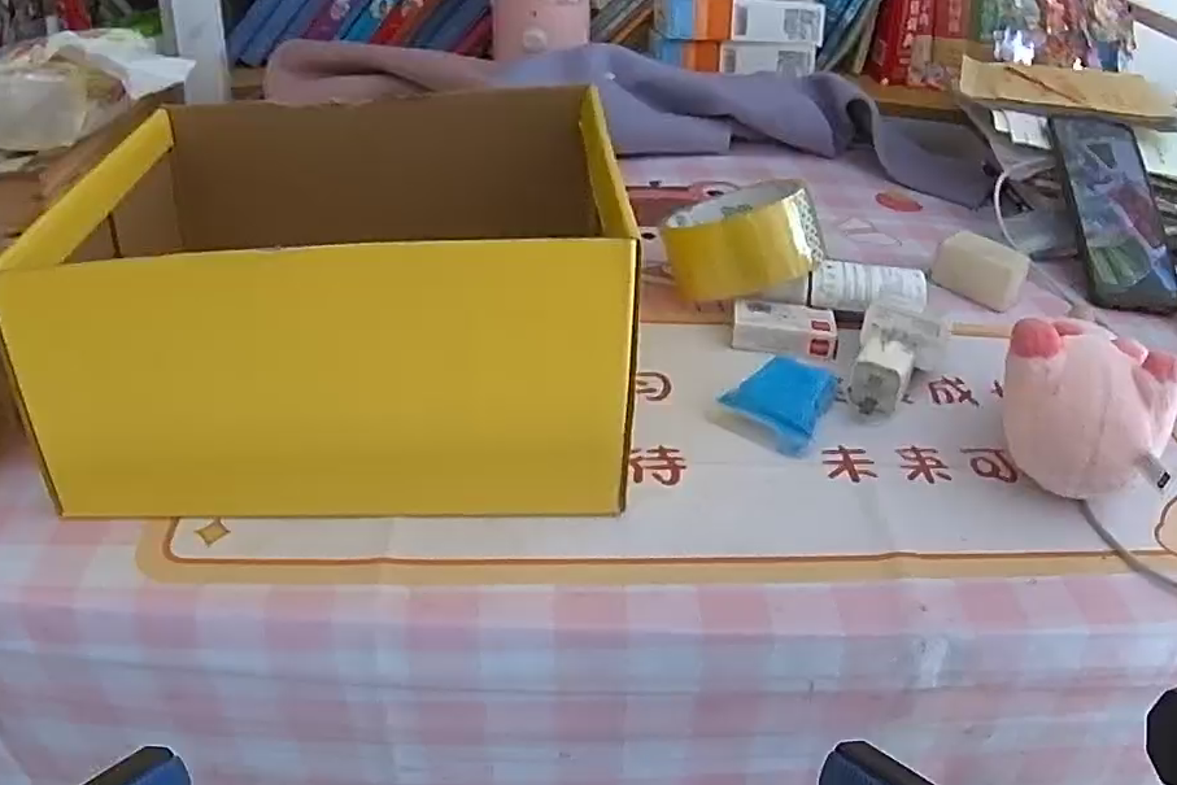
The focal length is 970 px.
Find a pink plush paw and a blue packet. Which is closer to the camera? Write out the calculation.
Pink plush paw: pixel (1090, 401), depth: about 34.9 cm
Blue packet: pixel (776, 401), depth: about 42.3 cm
Compare the depths: 34.9 < 42.3
Answer: pink plush paw
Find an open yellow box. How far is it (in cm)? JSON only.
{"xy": [322, 376], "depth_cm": 34.2}
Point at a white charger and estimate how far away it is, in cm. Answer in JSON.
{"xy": [886, 362], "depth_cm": 43.1}
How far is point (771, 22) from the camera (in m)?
0.752
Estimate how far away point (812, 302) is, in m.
0.502
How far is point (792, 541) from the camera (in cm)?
37.3
